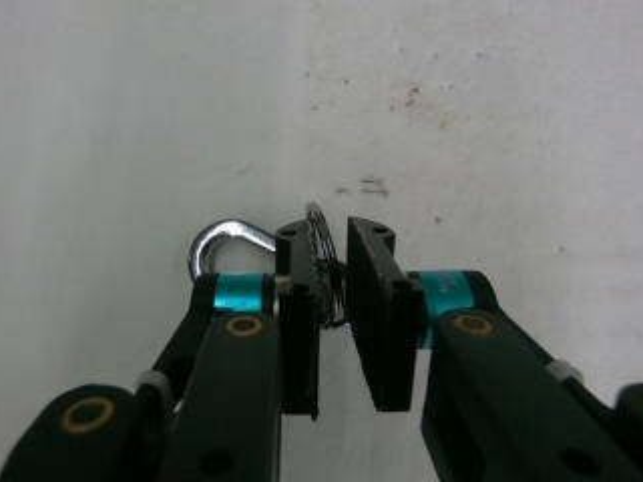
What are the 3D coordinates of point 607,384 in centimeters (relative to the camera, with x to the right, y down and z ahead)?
(7.9, 4.0, 12.8)

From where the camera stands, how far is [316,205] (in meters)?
0.125

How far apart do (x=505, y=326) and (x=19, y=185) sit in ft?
0.423

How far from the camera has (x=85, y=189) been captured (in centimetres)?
12.1

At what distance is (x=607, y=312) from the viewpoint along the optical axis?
13.3 centimetres

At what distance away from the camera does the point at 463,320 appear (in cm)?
7.1

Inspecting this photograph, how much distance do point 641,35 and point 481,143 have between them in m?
0.072

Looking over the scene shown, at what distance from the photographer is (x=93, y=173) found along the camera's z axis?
12.2 centimetres

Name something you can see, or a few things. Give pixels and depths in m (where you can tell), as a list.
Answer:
- silver clip hook (224, 242): 0.123 m
- small metal key ring (324, 244)

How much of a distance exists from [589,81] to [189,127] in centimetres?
13.0

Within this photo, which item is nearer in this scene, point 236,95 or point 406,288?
point 406,288

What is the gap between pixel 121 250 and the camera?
0.119 m

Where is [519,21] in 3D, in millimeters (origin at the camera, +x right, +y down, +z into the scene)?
(66, -74, 151)

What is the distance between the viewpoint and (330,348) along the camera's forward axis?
0.395 ft

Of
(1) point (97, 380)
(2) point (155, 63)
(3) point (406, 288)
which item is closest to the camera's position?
(3) point (406, 288)

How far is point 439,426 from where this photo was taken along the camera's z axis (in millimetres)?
69

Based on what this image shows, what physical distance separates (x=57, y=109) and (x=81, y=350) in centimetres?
7.2

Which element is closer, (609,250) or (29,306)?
(29,306)
